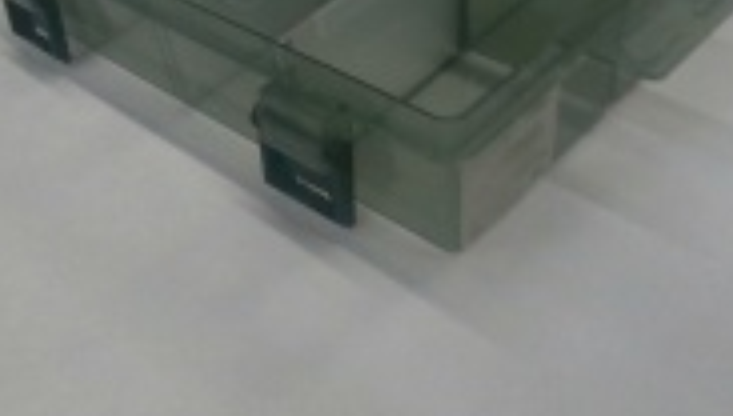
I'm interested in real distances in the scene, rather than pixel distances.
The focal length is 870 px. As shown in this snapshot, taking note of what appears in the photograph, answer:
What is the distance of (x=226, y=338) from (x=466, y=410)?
0.181 ft

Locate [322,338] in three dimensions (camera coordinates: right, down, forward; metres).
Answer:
(-0.010, 0.028, 0.188)

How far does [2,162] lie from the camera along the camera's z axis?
0.241 metres

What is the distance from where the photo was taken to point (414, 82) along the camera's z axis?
239 millimetres

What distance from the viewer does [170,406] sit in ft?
0.590

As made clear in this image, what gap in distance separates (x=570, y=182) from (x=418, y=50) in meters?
0.054

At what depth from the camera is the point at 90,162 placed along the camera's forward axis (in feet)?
0.778

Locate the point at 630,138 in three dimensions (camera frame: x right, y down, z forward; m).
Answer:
(0.065, -0.017, 0.223)

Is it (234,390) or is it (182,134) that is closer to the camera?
(234,390)

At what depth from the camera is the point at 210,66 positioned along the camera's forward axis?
217 mm

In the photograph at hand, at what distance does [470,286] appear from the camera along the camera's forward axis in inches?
7.65

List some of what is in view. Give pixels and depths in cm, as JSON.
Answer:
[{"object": "box", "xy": [374, 26], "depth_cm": 21.6}]

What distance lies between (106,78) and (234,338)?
0.111 meters

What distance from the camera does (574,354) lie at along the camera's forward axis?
180mm

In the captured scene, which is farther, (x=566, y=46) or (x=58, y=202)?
(x=58, y=202)

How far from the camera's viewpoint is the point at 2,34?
28.8 centimetres

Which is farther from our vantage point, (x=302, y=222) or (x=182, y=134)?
(x=182, y=134)

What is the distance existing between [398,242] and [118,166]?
0.083 m
